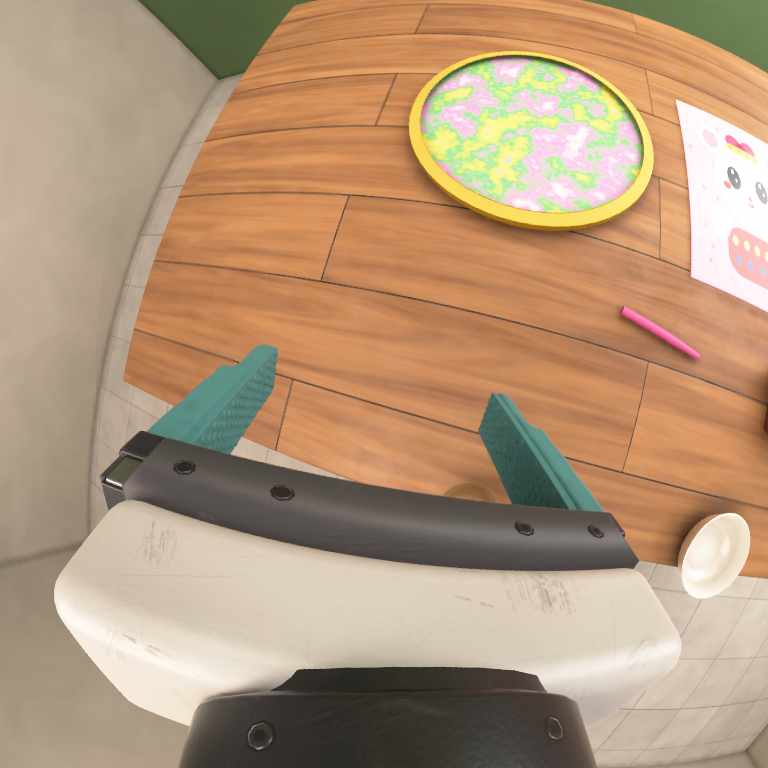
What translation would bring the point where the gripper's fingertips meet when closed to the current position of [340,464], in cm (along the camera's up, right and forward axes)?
(-10.0, -5.6, 28.0)

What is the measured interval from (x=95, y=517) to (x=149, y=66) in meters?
2.660

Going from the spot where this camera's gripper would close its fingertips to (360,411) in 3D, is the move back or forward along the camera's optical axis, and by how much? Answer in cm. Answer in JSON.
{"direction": "forward", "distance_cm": 27.7}

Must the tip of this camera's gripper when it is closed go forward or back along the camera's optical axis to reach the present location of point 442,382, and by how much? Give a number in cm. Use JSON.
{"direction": "forward", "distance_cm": 25.1}

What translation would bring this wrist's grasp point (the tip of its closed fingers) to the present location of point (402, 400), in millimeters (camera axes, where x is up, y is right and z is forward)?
(-16, 23, 263)

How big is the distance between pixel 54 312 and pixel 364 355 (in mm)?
1844

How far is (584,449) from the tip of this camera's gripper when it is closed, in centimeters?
32.0

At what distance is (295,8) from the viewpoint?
1.912ft

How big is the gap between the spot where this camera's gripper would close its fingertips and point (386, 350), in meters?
0.276

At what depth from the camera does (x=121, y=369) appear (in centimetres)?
161.8

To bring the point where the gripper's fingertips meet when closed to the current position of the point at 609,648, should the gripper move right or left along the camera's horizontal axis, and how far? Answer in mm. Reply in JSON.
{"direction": "right", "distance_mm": 37}

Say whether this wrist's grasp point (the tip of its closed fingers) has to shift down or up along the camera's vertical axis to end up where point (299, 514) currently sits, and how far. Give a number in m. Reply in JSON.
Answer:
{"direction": "down", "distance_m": 0.020}

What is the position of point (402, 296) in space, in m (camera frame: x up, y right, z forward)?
(0.111, 0.023, 0.457)

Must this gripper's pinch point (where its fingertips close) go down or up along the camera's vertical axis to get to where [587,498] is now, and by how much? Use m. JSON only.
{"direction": "down", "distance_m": 0.034}

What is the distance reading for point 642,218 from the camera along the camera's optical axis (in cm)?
37.4

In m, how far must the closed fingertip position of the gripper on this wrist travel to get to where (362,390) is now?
0.279

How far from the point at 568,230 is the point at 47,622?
2313mm

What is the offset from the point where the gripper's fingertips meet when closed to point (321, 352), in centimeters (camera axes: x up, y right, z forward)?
(4.6, -8.2, 29.6)

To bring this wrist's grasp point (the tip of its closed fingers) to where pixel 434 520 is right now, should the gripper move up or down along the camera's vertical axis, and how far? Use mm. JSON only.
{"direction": "down", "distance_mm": 23}

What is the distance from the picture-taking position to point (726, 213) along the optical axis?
1.081 feet
